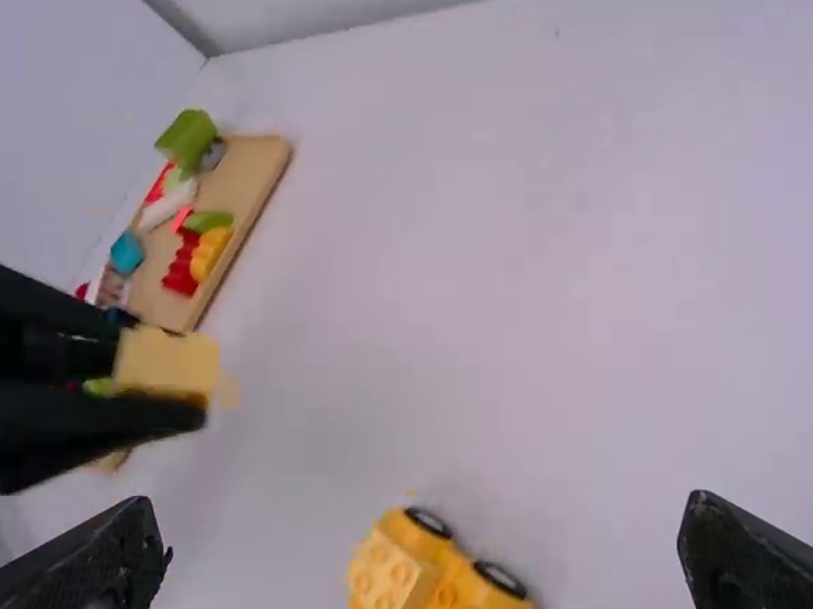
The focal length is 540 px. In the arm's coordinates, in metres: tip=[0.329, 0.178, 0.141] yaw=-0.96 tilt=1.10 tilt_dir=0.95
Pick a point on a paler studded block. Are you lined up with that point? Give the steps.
Paler studded block: pixel (391, 585)
Where the gripper would land if lowered vertically: (651, 592)
Error right in the image ≈ -0.104 m
Error up in the image ≈ 0.006 m
Image right, in the arm's axes = (cos(yaw), sin(yaw)) = (cos(-0.96), sin(-0.96)) = (0.574, -0.819)
Image up, in the arm's axes = (-sin(yaw), cos(yaw)) = (0.819, 0.574)
Move = error right × image right + error up × image up = -0.104 × (0.574, -0.819) + 0.006 × (0.819, 0.574) = (-0.055, 0.089) m
Target = tip + move = (0.329, 0.178) + (-0.055, 0.089) = (0.274, 0.267) m
Length of the move = √((-0.055)² + 0.089²) = 0.105 m
Lined up (within 0.02 m)? 0.105 ≥ 0.02, so no
